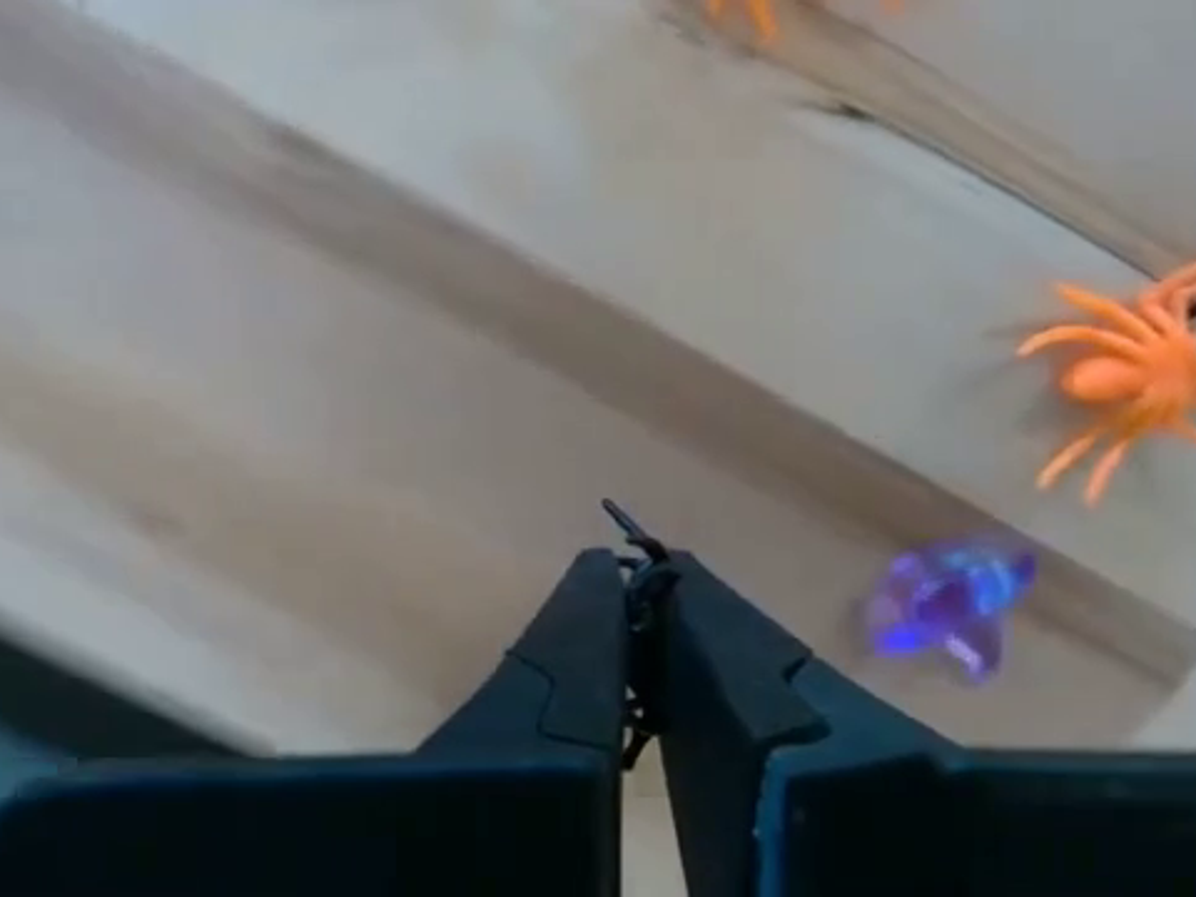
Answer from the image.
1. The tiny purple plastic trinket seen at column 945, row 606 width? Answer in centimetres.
2.0 centimetres
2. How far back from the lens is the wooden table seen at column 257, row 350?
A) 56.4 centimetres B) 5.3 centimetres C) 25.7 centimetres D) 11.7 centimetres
D
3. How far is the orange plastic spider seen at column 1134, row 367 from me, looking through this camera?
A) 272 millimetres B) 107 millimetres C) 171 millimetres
B
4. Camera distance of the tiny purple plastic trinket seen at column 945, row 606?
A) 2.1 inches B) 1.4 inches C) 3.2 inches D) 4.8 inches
D
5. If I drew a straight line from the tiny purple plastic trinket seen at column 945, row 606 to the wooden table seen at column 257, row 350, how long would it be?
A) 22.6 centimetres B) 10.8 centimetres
B
